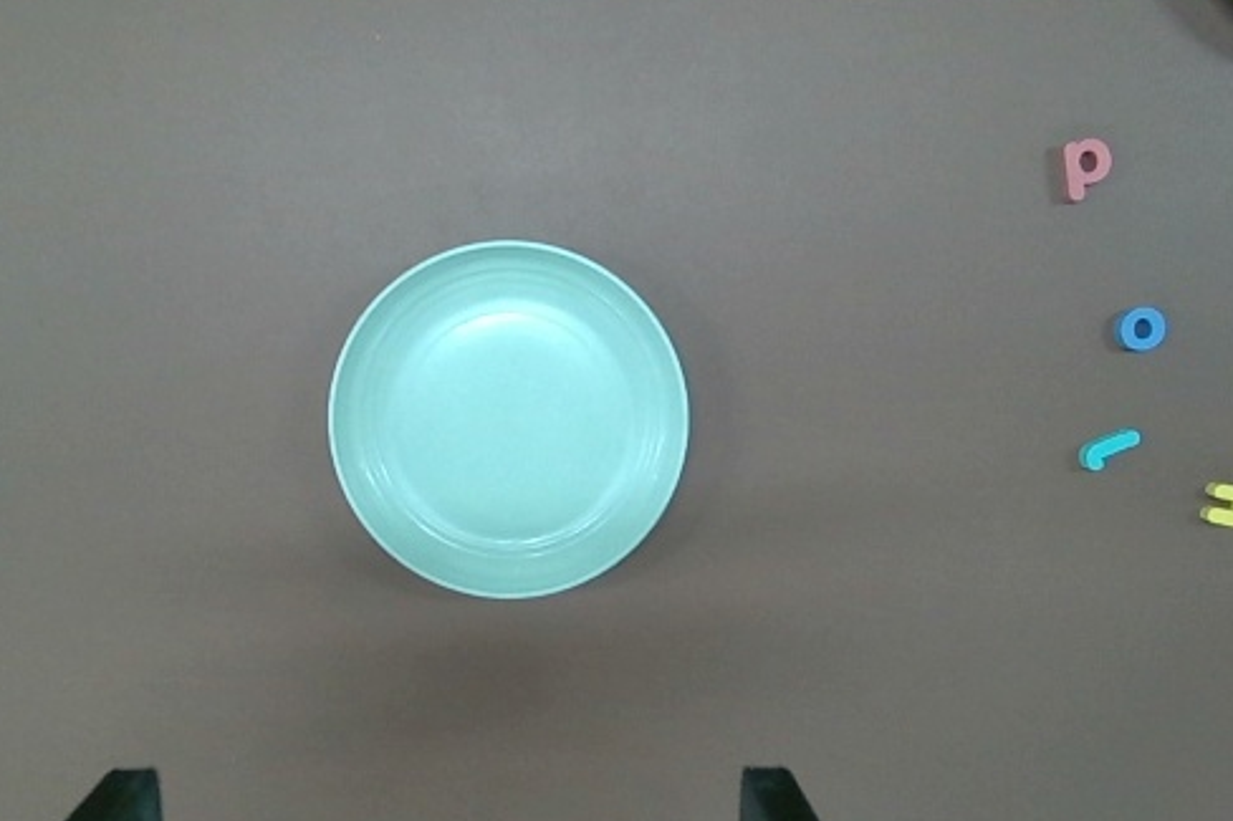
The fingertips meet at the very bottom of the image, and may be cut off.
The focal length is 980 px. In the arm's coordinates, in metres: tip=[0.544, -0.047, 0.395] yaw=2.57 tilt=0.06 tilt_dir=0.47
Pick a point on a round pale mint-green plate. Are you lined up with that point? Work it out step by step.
Round pale mint-green plate: at (511, 392)
Where the gripper would land: (518, 431)
Error right in the image ~ -0.005 m
Error up in the image ~ 0.022 m
Image right, in the arm's axes = (cos(yaw), sin(yaw)) = (cos(2.57), sin(2.57)) = (-0.841, 0.541)
Image up, in the arm's axes = (-sin(yaw), cos(yaw)) = (-0.541, -0.841)
Move = error right * image right + error up * image up = -0.005 * (-0.841, 0.541) + 0.022 * (-0.541, -0.841) = (-0.008, -0.021) m
Target = tip + move = (0.544, -0.047) + (-0.008, -0.021) = (0.536, -0.068) m
Distance to move = sqrt((-0.008)**2 + (-0.021)**2) = 0.022 m
Lined up (within 0.02 m)? 0.022 >= 0.02, so no
